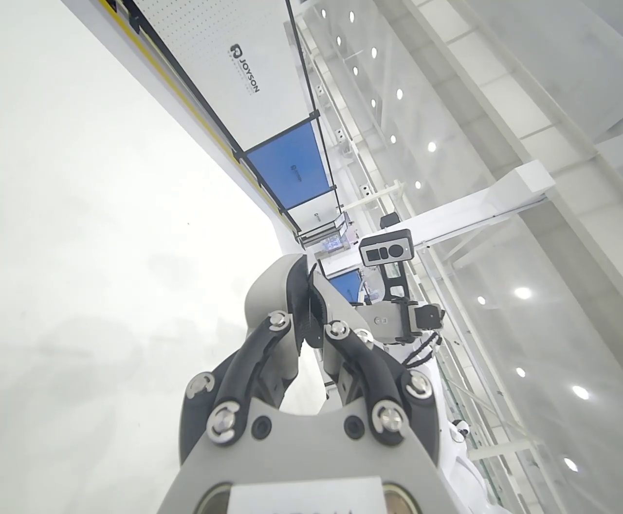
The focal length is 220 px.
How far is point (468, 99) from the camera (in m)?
3.041
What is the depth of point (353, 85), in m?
4.721
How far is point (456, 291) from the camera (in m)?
4.238
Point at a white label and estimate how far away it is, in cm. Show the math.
Pixel: (344, 495)
Endpoints: (230, 495), (383, 495)
Apparent size = 383 − 230 = 153 px
Actual size ≈ 3.2 cm
Distance from the camera = focal length × actual size ÷ apparent size = 220 × 3.2 ÷ 153 = 4.6 cm
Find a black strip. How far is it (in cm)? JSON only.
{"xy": [297, 125], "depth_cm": 188.0}
